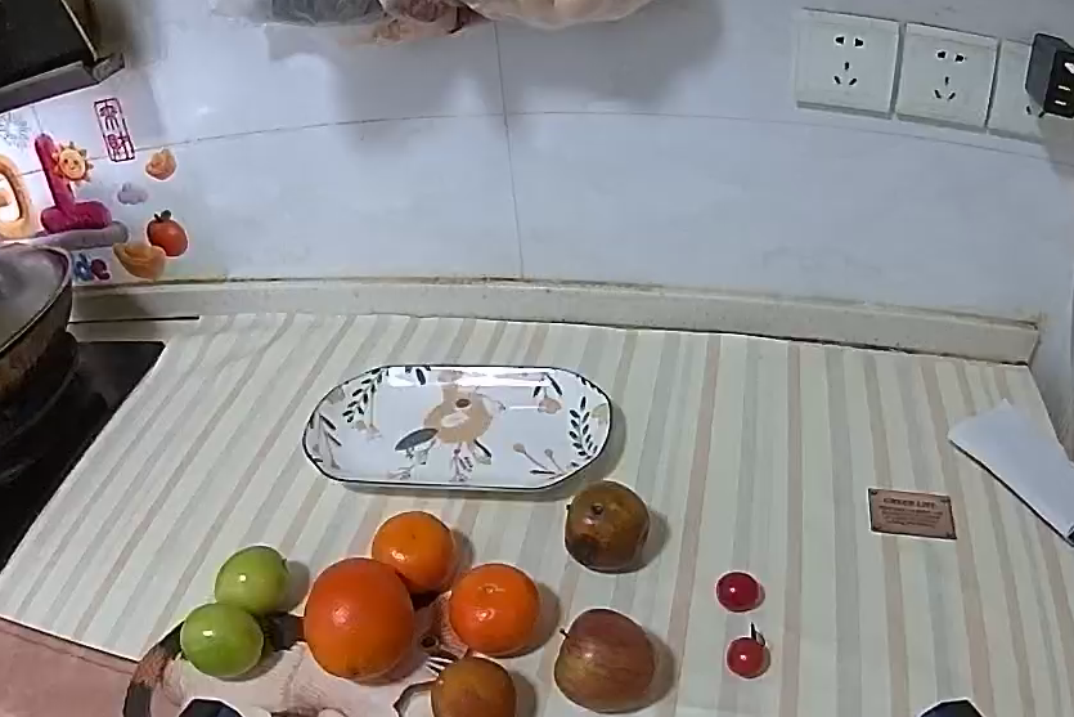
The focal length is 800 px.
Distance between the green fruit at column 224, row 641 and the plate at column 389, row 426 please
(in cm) It's about 27.1cm.
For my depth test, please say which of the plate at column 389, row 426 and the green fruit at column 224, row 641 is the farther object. The plate, it's more distant.
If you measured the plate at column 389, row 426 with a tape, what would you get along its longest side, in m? About 0.279m, I think.
